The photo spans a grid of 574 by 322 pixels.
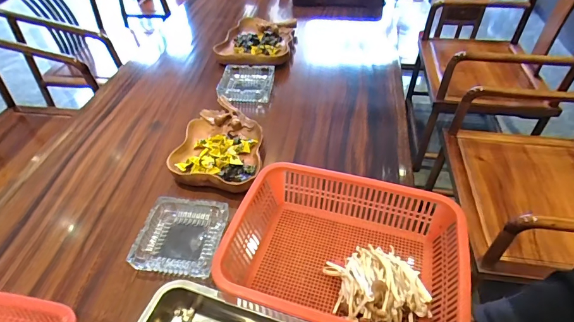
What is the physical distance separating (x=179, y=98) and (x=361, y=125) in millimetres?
544

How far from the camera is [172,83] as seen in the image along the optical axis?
112.8 centimetres

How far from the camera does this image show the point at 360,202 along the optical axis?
679 mm

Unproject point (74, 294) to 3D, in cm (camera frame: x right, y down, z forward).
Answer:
(-37.4, 23.5, 62.0)

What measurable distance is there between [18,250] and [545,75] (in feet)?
6.599

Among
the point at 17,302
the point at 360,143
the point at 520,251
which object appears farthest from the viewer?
the point at 520,251

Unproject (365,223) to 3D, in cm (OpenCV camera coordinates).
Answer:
(15.3, 12.1, 68.8)

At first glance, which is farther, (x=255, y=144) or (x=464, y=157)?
(x=464, y=157)

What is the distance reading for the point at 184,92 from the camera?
1.082 m

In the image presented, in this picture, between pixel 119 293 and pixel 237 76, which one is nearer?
pixel 119 293

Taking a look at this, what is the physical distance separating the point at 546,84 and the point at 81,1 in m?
2.435

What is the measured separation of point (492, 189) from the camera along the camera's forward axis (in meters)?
1.150

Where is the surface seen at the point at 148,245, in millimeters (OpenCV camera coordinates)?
(-260, 158, 661)

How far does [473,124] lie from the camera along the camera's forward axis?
6.966 ft

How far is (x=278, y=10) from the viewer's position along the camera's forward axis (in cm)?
217.3

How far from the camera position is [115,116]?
1006 millimetres

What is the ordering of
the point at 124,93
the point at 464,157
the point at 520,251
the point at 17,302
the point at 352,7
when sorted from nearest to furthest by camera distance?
the point at 17,302 → the point at 520,251 → the point at 124,93 → the point at 464,157 → the point at 352,7

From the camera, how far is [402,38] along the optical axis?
2.475m

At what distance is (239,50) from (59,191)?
0.693 m

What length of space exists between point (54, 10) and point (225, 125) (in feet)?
5.460

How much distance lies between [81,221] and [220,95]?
469 millimetres

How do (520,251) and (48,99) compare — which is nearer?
(520,251)

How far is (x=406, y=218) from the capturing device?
66.3cm
